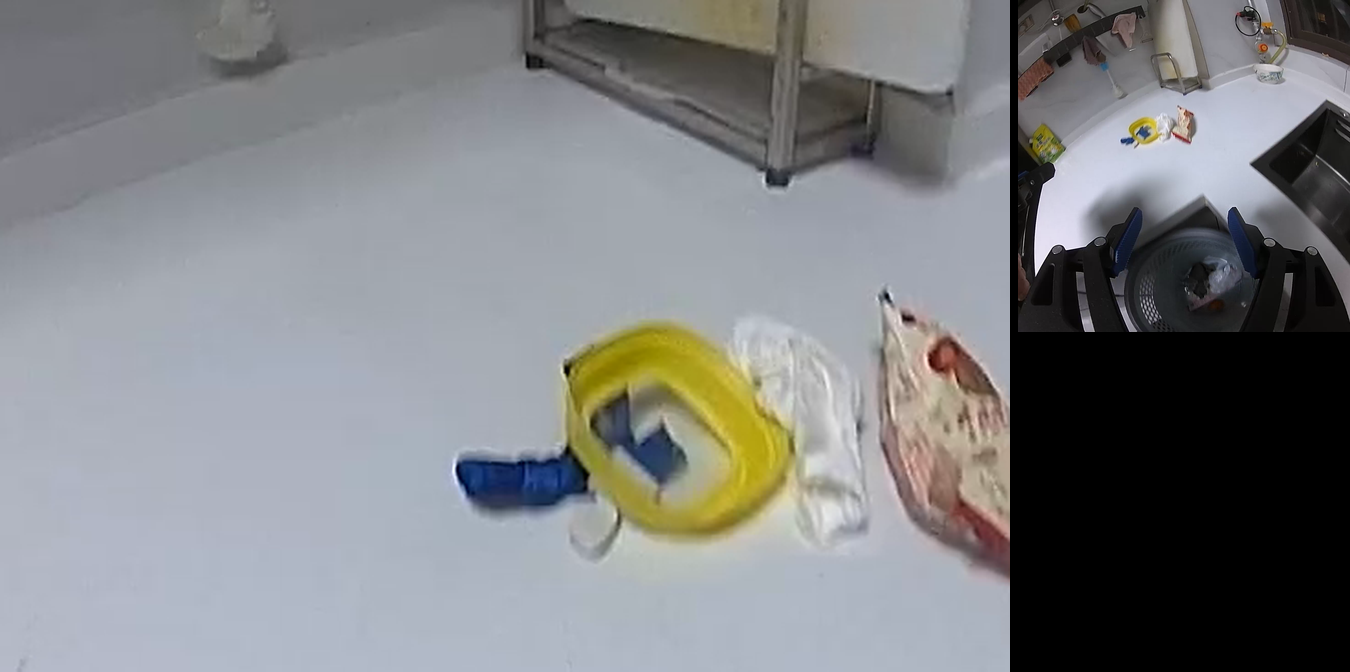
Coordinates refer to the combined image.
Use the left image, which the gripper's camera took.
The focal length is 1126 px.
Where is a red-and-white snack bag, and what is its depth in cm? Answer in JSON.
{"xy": [951, 438], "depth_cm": 36.4}
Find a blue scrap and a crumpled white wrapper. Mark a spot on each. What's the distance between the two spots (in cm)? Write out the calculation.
Blue scrap: pixel (516, 483), depth ≈ 36.2 cm
Crumpled white wrapper: pixel (806, 417), depth ≈ 37.2 cm
Gap across the image ≈ 10.0 cm
Depth gap = 37.2 - 36.2 = 1.0 cm
Total distance = √(gap across the image² + depth gap²) = √(10.0² + 1.0²) = 10.0 cm
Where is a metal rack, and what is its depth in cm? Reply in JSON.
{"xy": [792, 15], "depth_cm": 49.3}
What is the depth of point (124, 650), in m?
0.33
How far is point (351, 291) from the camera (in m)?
0.48
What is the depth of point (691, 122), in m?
0.59
